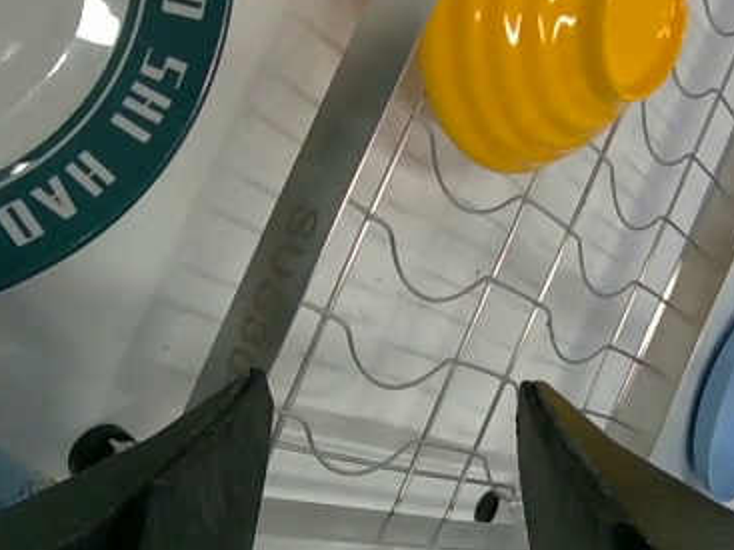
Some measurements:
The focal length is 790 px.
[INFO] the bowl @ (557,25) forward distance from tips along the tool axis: 149 millimetres
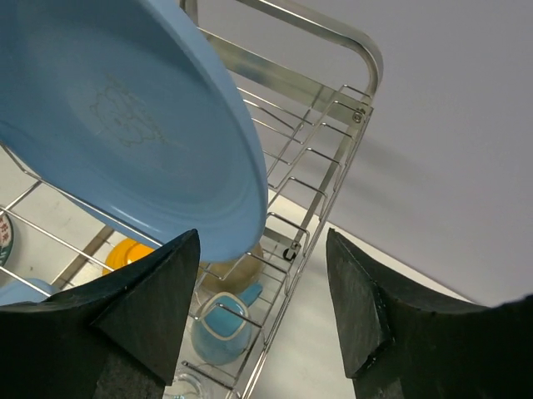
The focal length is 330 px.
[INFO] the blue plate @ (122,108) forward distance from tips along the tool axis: 64 millimetres
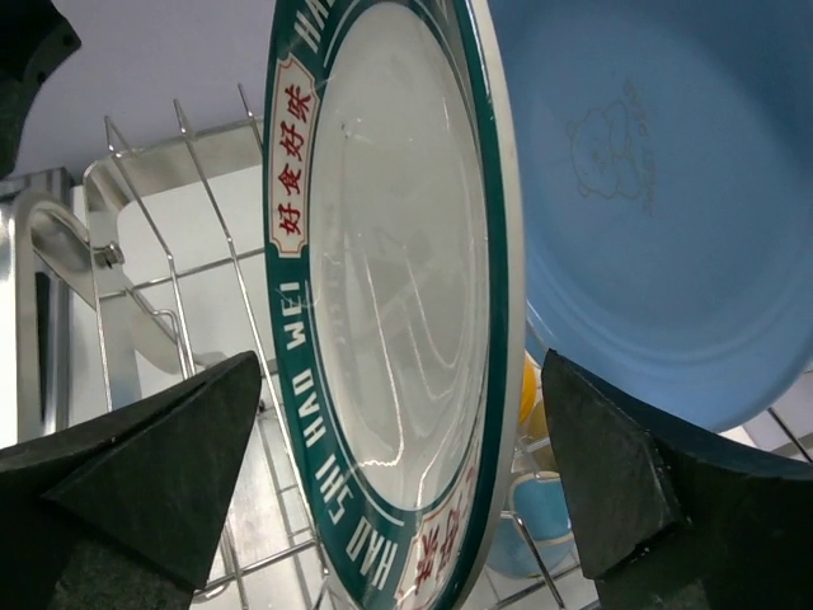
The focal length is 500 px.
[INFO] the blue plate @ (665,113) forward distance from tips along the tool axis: 59 millimetres
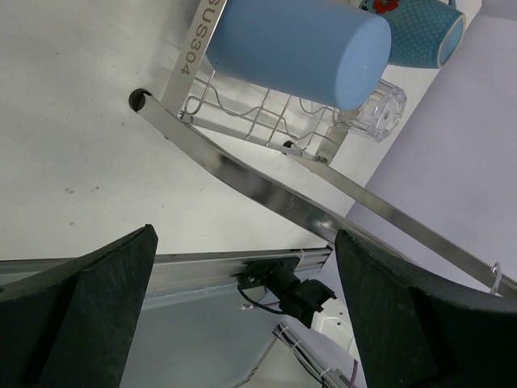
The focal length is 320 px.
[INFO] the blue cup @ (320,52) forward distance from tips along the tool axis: 114 millimetres
